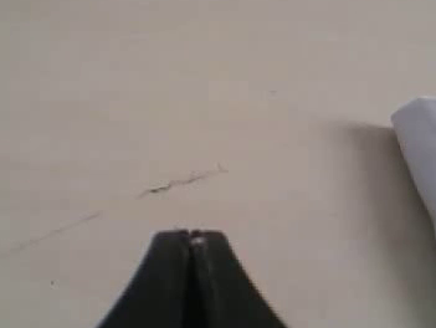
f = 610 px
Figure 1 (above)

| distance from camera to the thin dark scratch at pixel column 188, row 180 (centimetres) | 39 |
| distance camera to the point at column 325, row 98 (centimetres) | 49 |
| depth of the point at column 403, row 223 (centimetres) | 39 |
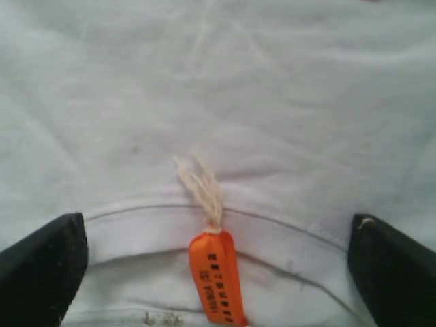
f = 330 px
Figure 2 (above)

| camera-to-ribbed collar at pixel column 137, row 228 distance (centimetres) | 14 |
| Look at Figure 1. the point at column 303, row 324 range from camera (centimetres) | 32 |
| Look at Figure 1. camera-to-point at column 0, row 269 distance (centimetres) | 32 |
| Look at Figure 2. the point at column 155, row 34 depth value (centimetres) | 11 |
